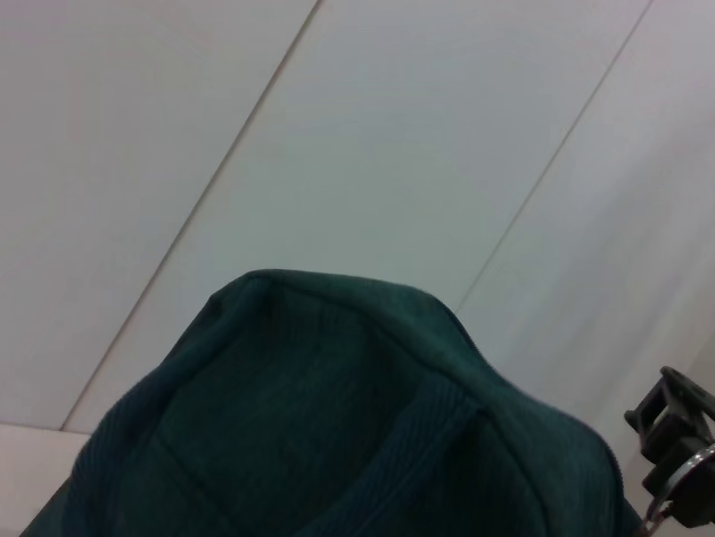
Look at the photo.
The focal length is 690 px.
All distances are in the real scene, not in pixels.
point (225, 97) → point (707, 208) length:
0.985 m
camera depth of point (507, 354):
0.892 m
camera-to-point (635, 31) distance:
0.737 m
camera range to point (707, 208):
1.164 m
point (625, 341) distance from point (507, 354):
0.411 m
